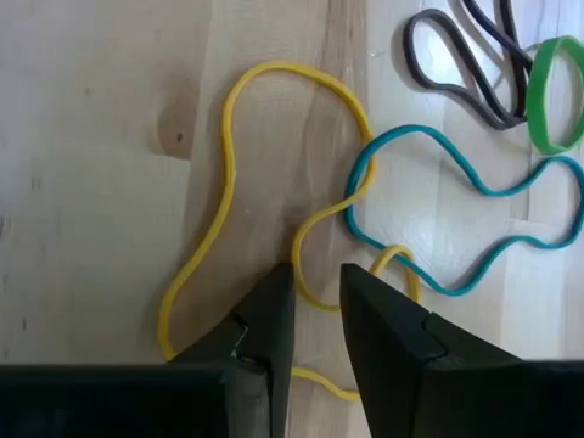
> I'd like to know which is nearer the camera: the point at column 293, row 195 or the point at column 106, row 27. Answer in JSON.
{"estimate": "point at column 106, row 27"}
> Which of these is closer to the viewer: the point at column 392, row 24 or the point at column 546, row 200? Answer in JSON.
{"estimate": "point at column 392, row 24"}
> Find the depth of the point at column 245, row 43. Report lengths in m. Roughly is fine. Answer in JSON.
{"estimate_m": 0.10}
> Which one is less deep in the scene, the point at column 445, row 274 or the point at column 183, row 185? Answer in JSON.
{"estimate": "point at column 183, row 185"}
